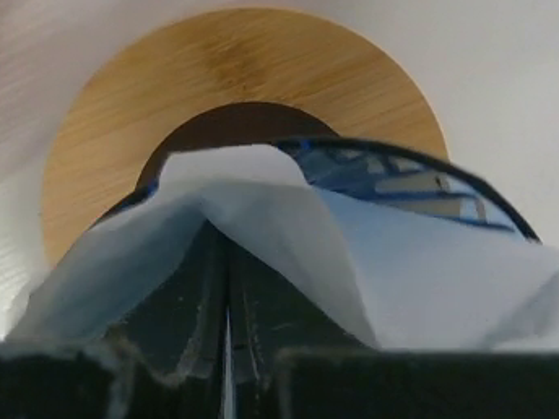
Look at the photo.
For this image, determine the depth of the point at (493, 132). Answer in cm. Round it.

~34cm.

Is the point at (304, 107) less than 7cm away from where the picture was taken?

Nope.

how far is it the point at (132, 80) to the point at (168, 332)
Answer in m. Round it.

~0.10m.

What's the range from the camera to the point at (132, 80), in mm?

~164mm.

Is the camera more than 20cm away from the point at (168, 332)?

Nope.

